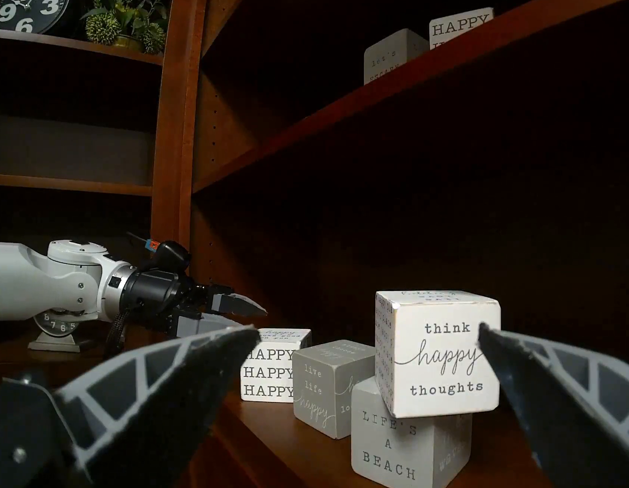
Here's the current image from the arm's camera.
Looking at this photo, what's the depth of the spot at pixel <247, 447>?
I'd say 38 cm.
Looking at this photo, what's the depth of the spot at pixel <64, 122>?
I'd say 86 cm.
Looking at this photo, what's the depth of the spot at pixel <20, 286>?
I'd say 39 cm.
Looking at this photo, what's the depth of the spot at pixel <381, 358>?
I'd say 28 cm.
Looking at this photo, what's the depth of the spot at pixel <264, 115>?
I'd say 76 cm.
